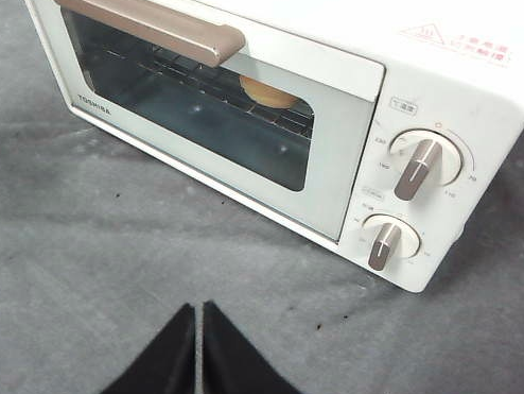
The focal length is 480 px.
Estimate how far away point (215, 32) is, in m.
0.272
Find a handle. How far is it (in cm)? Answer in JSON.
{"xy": [149, 21], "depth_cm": 28.5}
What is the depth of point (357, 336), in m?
0.355
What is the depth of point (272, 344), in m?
0.356
